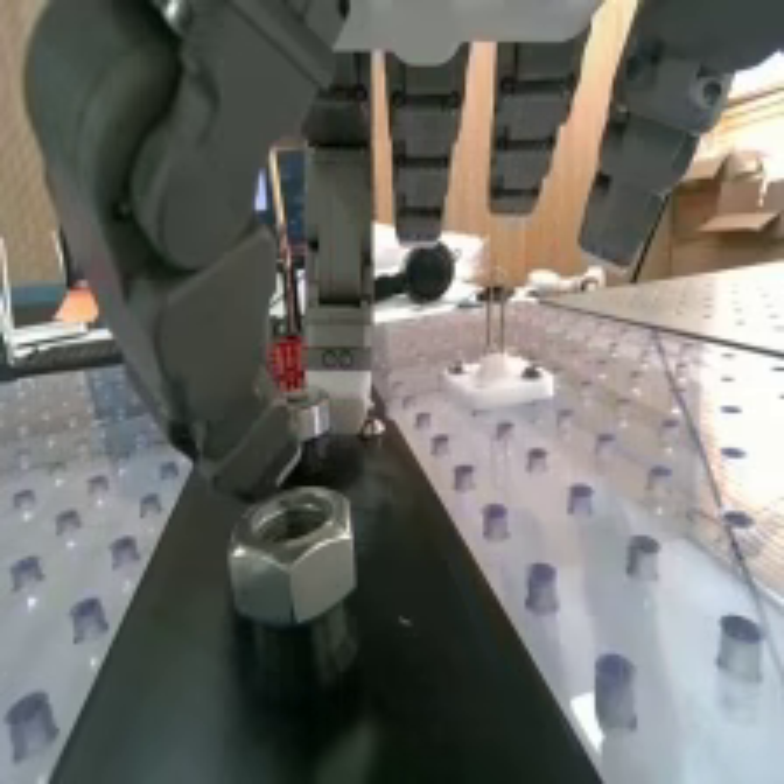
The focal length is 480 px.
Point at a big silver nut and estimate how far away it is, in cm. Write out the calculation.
Location: (292, 558)
Edges: (285, 496), (297, 625)
Size in pixels = √((297 − 285)² + (625 − 496)²) = 130 px
True size ≈ 1.9 cm
Depth = focal length × true size / size in pixels = 480 × 1.9 / 130 = 7.0 cm
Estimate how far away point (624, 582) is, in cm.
9.6
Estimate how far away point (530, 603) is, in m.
0.09
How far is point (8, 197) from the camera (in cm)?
227.2
